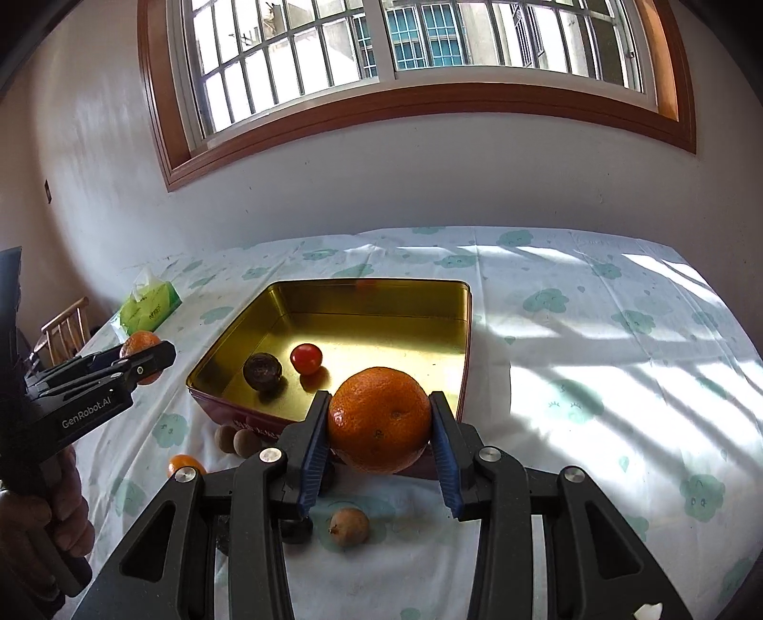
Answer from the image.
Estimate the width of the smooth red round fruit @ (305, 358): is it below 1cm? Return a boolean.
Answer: False
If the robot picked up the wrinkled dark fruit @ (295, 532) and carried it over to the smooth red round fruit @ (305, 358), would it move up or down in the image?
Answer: Up.
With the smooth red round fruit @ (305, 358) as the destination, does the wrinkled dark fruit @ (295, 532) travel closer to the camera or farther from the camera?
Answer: Farther.
